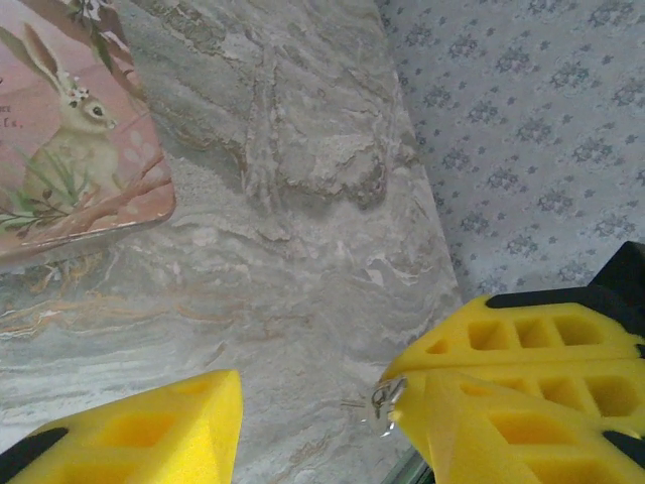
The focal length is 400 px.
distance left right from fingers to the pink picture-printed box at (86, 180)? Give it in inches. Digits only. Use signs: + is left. 4.4
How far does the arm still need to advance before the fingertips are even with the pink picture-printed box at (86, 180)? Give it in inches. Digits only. 4.0
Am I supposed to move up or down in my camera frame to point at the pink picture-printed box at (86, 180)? up
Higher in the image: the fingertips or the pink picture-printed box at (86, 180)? the pink picture-printed box at (86, 180)
